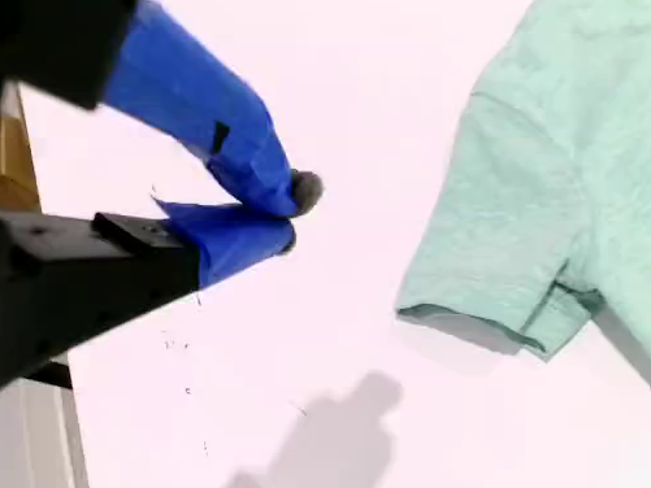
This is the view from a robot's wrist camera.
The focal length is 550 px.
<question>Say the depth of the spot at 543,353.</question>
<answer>Its depth is about 169 mm.</answer>
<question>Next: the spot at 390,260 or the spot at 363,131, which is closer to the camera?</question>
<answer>Should be the spot at 390,260.</answer>
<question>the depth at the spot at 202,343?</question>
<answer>The spot at 202,343 sits about 266 mm away.</answer>
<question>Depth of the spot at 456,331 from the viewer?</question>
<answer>It's roughly 190 mm from the lens.</answer>
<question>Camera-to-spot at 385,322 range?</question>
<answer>Around 209 mm.</answer>
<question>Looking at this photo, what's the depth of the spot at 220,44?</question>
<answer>362 mm from the camera.</answer>
